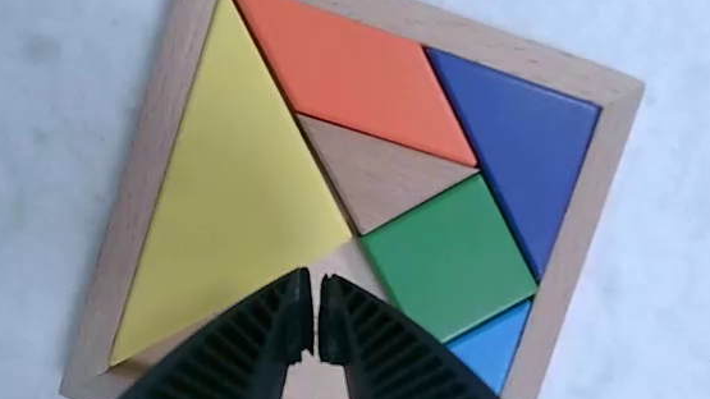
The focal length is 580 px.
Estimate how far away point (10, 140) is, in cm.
15.5
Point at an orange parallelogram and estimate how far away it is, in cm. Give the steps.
Pixel: (353, 69)
Edges: (335, 124), (369, 26)
Apparent size = √((369 - 335)² + (124 - 26)²) = 104 px
Real size ≈ 2.7 cm
Depth = focal length · real size / apparent size = 580 · 2.7 / 104 = 15.1 cm
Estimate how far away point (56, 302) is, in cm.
15.5
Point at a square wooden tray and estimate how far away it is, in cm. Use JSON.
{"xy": [417, 23], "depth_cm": 15.2}
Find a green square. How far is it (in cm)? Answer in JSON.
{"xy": [449, 256], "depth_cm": 15.3}
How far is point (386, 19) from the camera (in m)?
0.15
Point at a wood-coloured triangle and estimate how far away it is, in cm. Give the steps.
Pixel: (380, 173)
Edges: (361, 230), (388, 142)
Apparent size = √((388 - 361)² + (230 - 142)²) = 92 px
Real size ≈ 2.4 cm
Depth = focal length · real size / apparent size = 580 · 2.4 / 92 = 15.1 cm
